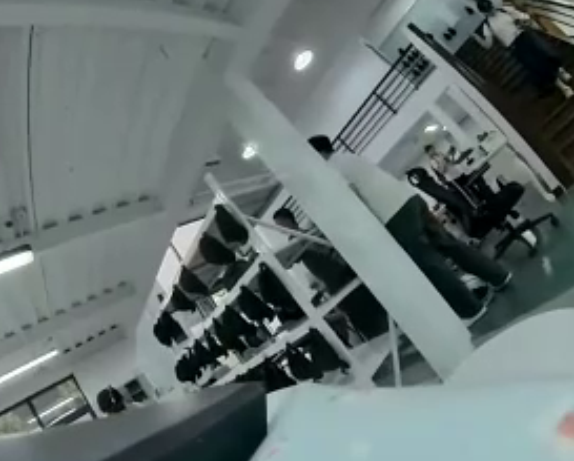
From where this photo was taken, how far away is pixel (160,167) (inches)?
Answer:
112.2 in
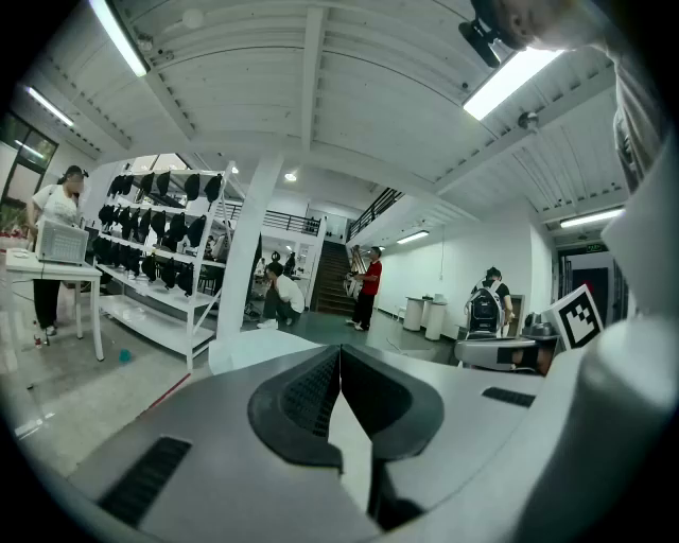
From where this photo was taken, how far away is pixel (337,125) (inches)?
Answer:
61.1 in
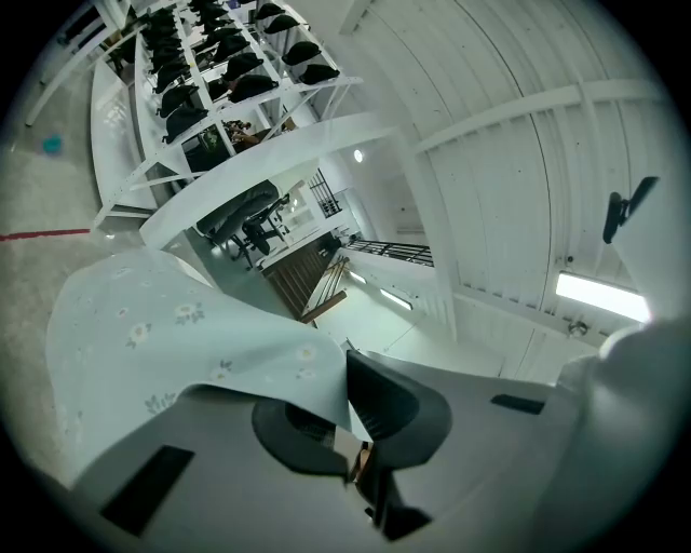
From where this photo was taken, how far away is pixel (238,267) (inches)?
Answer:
77.9 in
